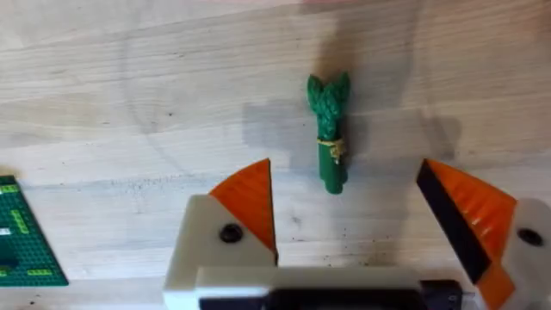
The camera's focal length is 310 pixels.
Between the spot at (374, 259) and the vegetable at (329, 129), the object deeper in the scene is the spot at (374, 259).
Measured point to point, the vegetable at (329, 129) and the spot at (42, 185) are 0.317 m apart.
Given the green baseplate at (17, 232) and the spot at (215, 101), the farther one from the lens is the green baseplate at (17, 232).
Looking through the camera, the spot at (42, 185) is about 0.344 m away.
